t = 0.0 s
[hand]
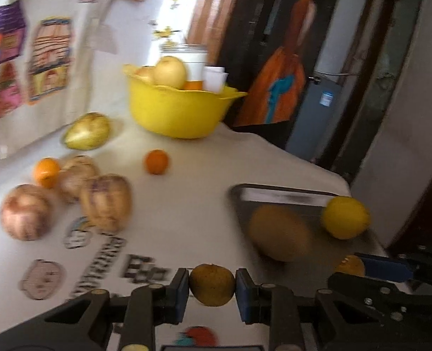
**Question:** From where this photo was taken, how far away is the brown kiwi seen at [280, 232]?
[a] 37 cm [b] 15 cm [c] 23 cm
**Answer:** c

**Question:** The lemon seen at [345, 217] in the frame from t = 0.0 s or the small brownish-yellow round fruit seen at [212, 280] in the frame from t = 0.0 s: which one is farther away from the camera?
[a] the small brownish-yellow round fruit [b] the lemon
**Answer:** b

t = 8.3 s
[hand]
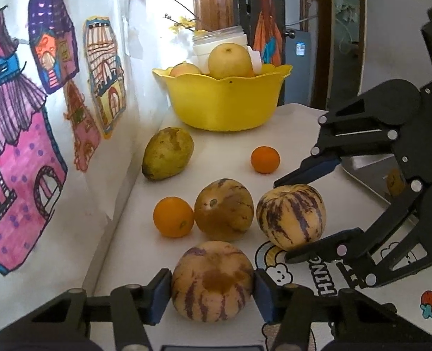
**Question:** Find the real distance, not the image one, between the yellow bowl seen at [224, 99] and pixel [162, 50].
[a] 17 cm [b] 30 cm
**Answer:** a

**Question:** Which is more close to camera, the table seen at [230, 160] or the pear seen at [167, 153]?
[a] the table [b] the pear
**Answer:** b

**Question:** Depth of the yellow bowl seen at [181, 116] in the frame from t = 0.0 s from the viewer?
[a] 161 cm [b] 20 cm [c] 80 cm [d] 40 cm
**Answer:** d

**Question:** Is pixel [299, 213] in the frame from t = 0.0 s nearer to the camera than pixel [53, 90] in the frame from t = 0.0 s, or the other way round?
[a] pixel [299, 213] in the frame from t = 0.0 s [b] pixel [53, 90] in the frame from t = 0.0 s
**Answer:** b

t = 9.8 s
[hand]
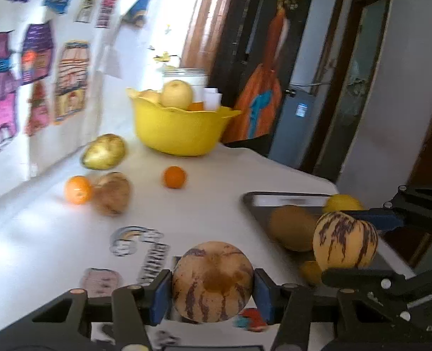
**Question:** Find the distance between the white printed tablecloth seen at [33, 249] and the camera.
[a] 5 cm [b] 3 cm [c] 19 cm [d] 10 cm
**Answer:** c

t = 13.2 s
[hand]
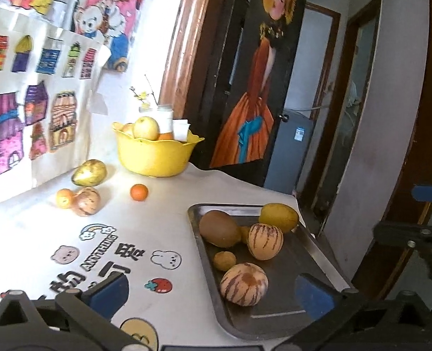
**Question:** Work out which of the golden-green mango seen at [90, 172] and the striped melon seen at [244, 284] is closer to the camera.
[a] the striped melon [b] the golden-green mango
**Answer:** a

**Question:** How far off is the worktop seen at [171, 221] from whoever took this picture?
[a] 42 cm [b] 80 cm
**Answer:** a

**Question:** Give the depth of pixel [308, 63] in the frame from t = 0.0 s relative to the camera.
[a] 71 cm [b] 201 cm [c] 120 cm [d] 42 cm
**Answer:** c

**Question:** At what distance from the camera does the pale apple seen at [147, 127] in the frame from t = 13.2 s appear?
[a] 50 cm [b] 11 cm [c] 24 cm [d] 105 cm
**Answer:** a

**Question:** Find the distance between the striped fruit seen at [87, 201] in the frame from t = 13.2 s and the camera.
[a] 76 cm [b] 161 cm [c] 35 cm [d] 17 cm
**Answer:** c

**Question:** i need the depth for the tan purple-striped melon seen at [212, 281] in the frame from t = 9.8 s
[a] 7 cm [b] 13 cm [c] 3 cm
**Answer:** b

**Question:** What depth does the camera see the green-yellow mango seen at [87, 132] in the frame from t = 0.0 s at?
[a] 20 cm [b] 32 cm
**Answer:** b

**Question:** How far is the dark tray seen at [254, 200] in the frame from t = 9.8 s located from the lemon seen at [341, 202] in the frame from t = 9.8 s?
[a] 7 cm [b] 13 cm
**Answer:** b

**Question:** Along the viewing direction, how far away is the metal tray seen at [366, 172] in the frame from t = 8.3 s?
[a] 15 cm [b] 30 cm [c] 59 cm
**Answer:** b

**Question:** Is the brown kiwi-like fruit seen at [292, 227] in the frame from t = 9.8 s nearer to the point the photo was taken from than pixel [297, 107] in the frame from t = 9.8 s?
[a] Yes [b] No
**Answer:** a

